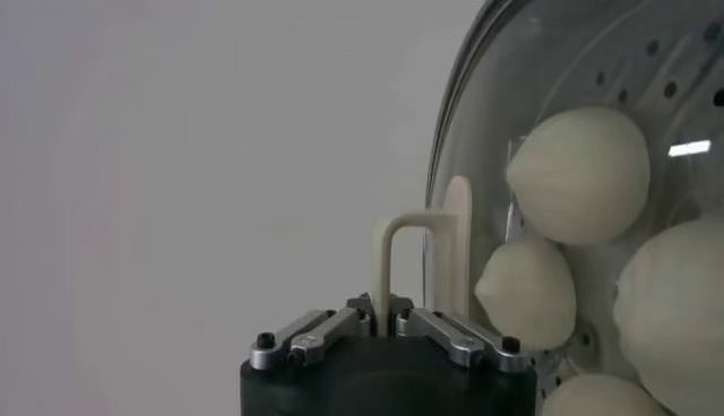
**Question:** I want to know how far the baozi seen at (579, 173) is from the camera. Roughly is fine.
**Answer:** 202 millimetres.

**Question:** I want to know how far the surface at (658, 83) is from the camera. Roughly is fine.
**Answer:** 182 millimetres.

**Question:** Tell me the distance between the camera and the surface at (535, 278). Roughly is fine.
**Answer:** 243 millimetres.

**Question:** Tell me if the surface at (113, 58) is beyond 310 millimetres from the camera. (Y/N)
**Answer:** Y.

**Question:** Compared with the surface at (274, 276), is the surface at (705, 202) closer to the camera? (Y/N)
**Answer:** Y.

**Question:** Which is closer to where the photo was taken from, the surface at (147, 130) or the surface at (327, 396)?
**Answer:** The surface at (327, 396).

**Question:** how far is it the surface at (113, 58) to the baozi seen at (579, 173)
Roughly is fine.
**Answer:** 494 millimetres.

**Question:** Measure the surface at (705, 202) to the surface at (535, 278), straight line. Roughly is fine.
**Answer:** 102 millimetres.

